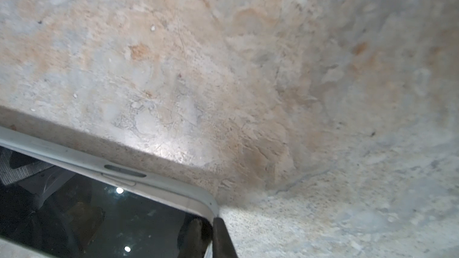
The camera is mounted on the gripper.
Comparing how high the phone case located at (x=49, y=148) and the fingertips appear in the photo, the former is higher.
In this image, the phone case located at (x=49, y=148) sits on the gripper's left.
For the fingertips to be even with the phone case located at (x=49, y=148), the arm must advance 2.5 cm.
